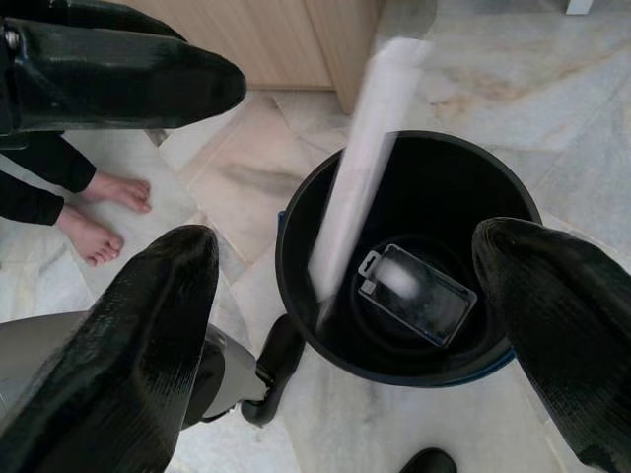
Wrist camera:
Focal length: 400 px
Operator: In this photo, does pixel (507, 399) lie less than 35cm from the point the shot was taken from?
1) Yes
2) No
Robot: 2
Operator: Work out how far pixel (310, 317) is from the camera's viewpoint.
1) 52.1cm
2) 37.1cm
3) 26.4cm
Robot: 1
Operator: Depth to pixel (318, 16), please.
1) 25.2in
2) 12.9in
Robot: 1
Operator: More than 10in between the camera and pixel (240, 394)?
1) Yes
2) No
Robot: 1
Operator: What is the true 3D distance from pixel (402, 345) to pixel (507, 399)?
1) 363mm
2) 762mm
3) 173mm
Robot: 3
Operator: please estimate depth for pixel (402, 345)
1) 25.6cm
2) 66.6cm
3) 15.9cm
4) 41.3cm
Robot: 2
